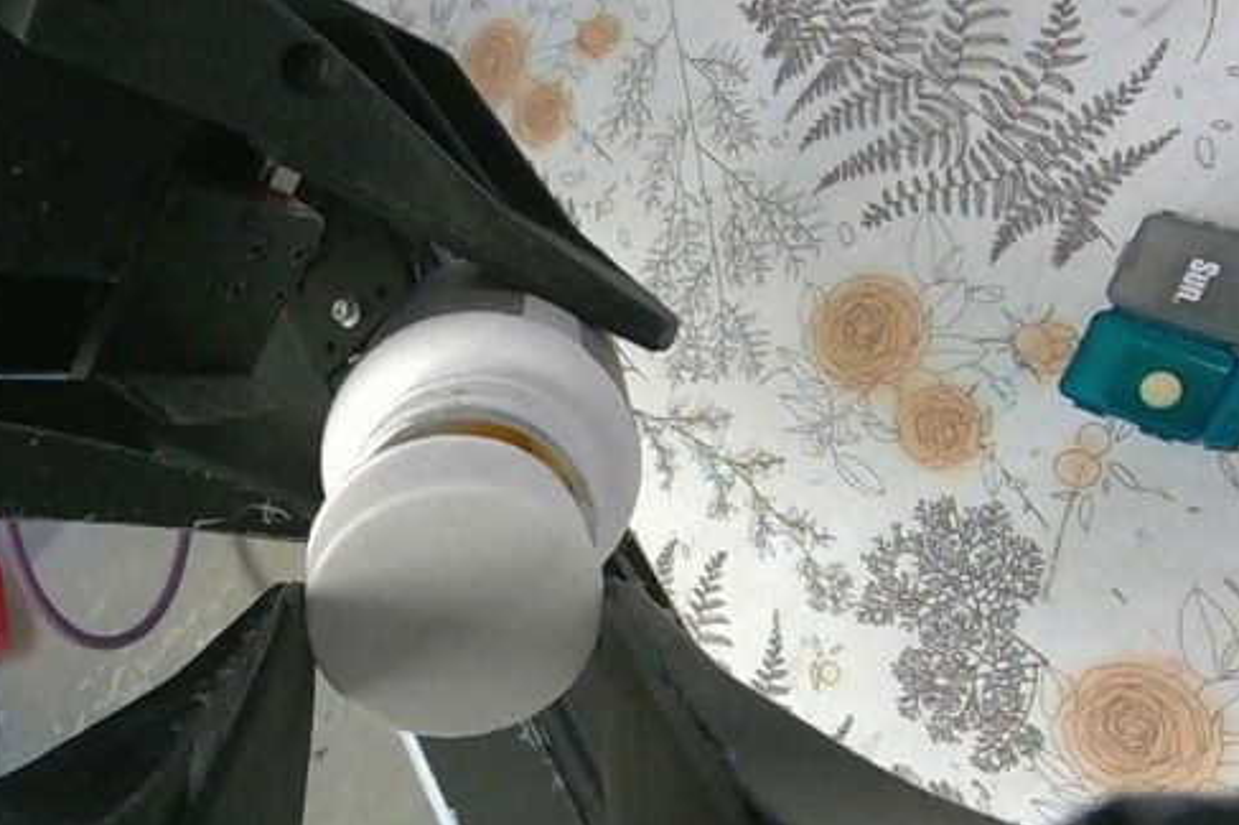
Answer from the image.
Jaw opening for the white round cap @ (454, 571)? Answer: Something like 3.7 centimetres.
